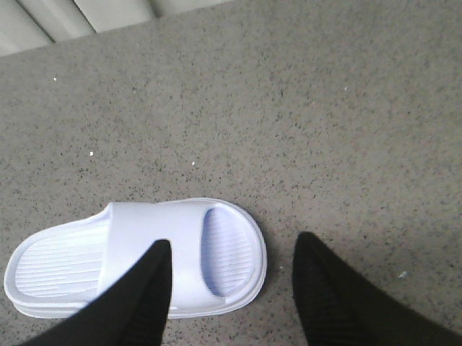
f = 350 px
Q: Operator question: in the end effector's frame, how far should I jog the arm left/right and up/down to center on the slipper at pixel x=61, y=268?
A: Left by 5.9 in, down by 5.0 in.
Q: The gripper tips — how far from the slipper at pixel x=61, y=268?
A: 10.2 in.
